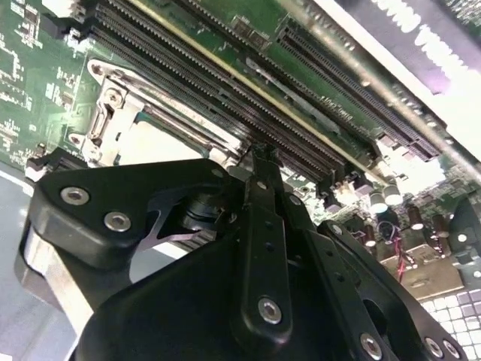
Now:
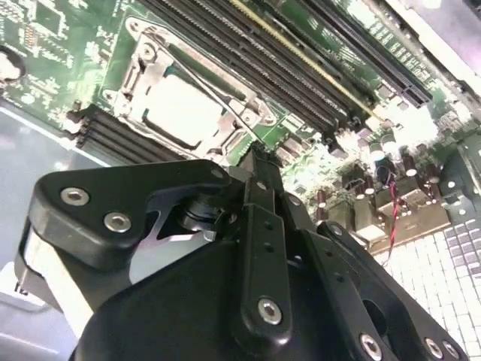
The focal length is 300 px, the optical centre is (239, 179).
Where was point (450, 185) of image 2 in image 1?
[461, 238]
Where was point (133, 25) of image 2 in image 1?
[96, 68]
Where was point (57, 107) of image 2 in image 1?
[19, 150]
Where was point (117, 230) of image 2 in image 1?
on the gripper
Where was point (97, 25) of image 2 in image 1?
[56, 67]
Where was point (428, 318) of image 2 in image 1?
on the gripper
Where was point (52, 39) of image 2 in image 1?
[7, 80]
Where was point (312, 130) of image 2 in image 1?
[305, 179]
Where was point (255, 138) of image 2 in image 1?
hidden
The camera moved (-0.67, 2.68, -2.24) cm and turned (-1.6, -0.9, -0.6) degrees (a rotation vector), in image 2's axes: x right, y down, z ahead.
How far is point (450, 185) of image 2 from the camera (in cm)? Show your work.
Match in image 1: (461, 238)
Lens distortion: small
Without the rotation = (461, 238) rotated by (1.6, 0.9, 0.6) degrees = (467, 232)
Disparity in y = 232 - 185 = 47 px
Pixels from centre = 232 - 179 = 53 px
Depth = (focal length * move down - pixels from centre * move ahead) / disparity = (300 * 2.68 - 53 * (-2.24)) / 47 = (804 - (-118.72)) / 47 = 922.72 / 47 = 19.6 cm
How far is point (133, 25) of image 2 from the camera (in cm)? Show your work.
Match in image 1: (96, 68)
Lens distortion: small
Without the rotation = (96, 68) rotated by (1.6, 0.9, 0.6) degrees = (101, 58)
Disparity in y = 58 - 25 = 33 px
Pixels from centre = 58 - 179 = -121 px
Depth = (focal length * move down - pixels from centre * move ahead) / disparity = (300 * 2.68 - (-121) * (-2.24)) / 33 = (804 - 271.04) / 33 = 532.96 / 33 = 16.2 cm
